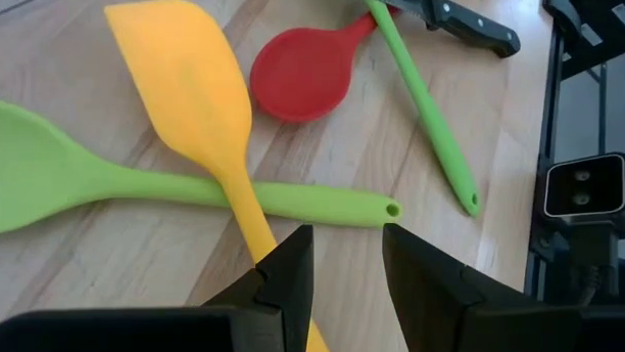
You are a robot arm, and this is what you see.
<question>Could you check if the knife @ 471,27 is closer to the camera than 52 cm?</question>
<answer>yes</answer>
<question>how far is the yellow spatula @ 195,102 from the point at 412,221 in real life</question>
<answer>about 12.2 cm</answer>
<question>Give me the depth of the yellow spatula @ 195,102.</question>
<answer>about 12.3 cm</answer>
